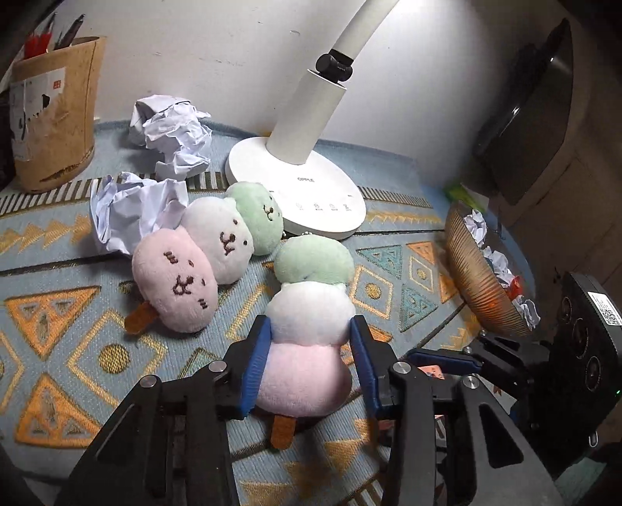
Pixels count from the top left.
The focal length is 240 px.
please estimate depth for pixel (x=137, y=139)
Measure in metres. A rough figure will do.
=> 0.16 metres
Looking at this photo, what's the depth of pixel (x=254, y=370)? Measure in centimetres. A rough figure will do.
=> 8 centimetres
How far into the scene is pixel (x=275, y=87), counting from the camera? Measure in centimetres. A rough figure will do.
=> 22 centimetres
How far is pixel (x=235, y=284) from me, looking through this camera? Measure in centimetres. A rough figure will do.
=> 15 centimetres
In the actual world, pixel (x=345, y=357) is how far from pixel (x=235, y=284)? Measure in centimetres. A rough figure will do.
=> 9 centimetres
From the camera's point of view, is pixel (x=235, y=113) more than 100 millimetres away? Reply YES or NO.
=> YES
